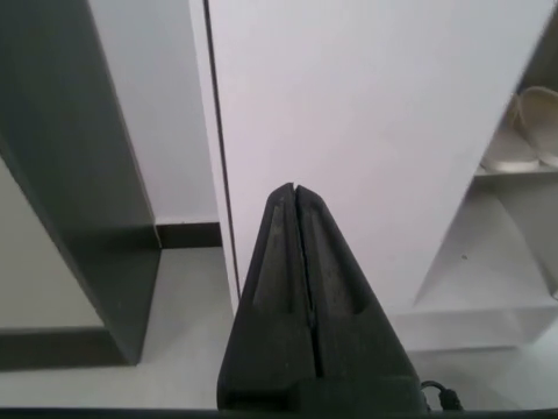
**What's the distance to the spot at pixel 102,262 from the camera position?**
Roughly 52.6 centimeters from the viewpoint.

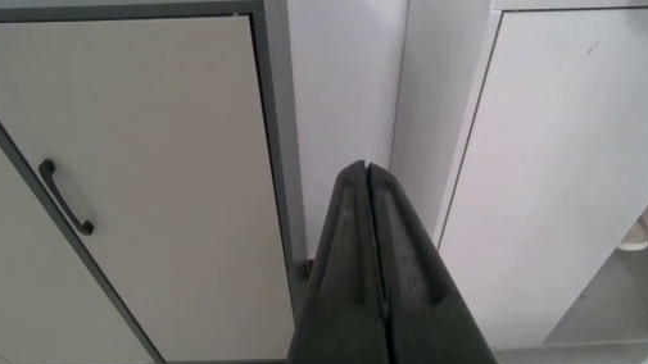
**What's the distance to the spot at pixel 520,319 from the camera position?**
Roughly 68.7 centimeters from the viewpoint.

